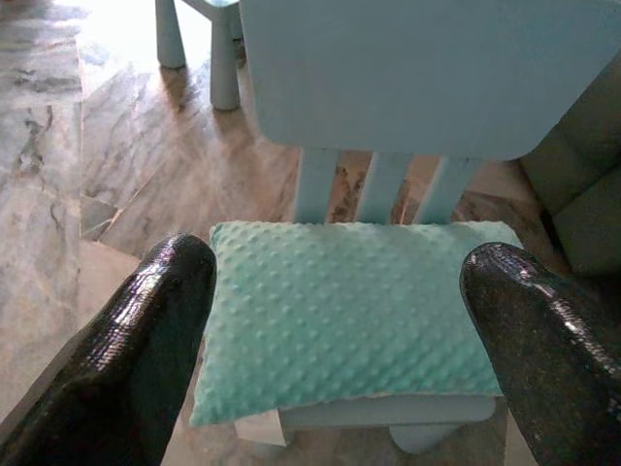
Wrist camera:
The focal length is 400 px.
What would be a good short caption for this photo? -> Gripper reaching over a bumpy teal pillow on a chair
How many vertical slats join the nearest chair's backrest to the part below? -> Three
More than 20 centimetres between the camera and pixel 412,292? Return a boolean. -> True
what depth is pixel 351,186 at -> 100.5 centimetres
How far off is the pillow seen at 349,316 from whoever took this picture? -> 43.6 centimetres
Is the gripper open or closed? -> Open
